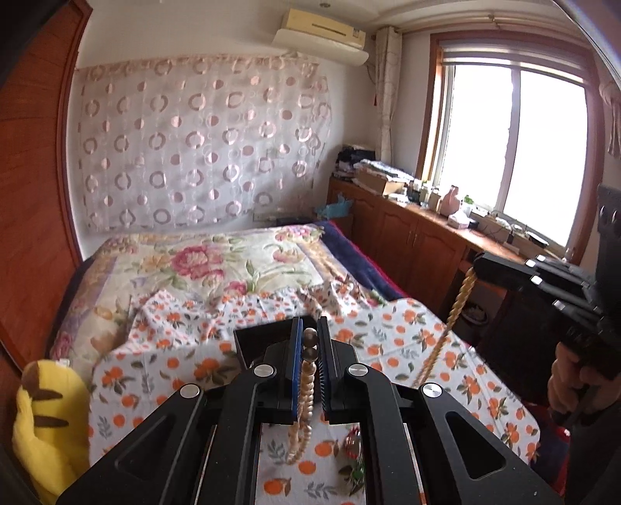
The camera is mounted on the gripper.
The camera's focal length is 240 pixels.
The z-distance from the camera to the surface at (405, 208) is 154 centimeters.
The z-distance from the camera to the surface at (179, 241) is 120 centimeters.
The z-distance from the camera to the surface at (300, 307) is 87 centimeters.
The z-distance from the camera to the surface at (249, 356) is 34 centimeters.
